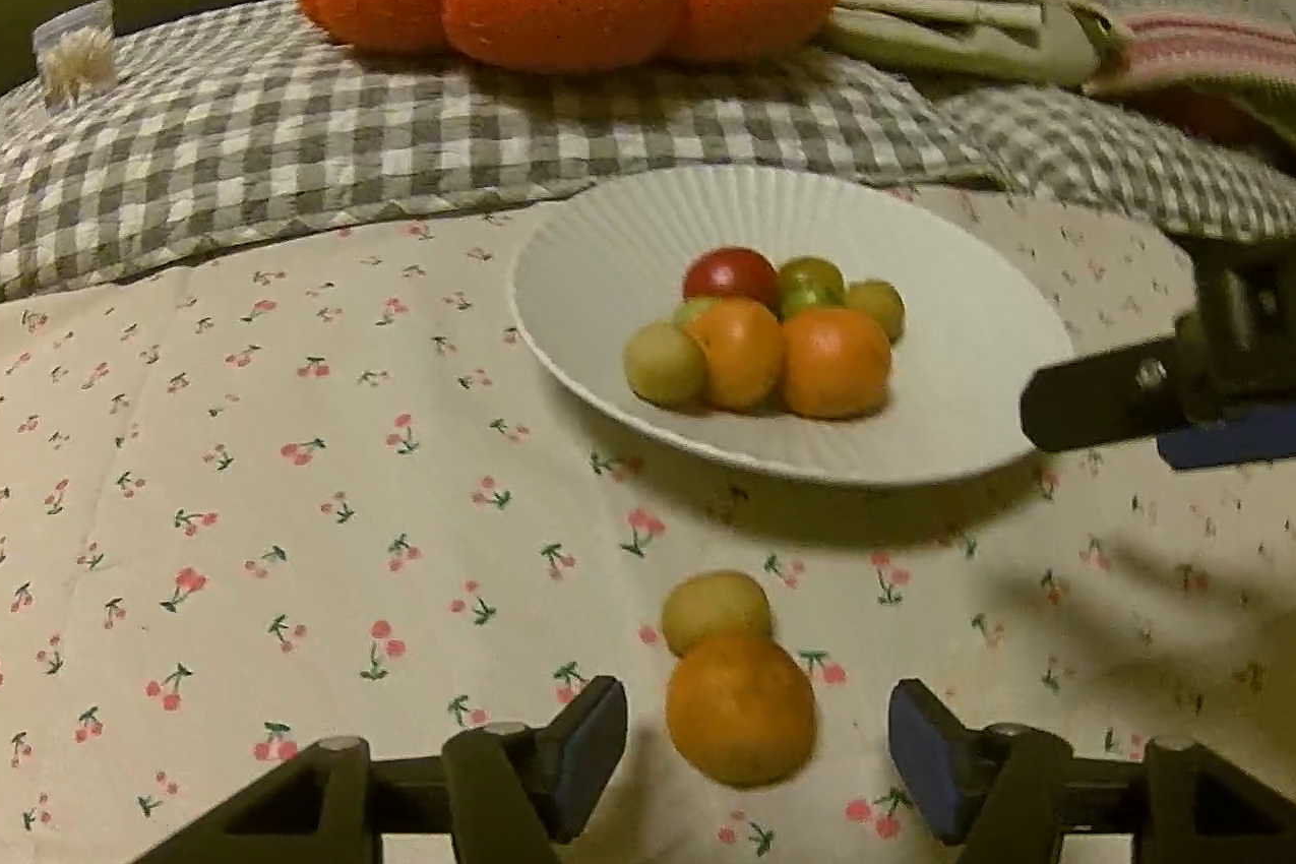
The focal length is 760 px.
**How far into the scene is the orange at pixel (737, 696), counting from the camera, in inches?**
I'd say 6.6 in.

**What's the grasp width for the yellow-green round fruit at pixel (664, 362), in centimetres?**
That'd be about 2.4 cm.

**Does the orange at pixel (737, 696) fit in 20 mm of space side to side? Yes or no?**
No.

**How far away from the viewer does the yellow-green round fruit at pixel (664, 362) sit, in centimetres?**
Maybe 21.7 cm.

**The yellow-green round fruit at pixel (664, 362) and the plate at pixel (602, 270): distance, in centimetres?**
They're about 9.0 cm apart.

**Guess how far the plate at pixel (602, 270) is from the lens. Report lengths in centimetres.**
I'd say 28.3 cm.

